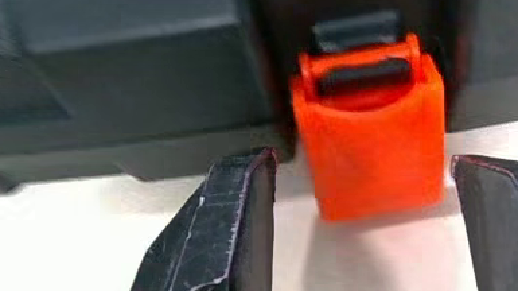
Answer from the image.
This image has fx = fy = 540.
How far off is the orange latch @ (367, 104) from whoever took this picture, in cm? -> 9.9 cm
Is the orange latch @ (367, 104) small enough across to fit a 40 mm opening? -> yes
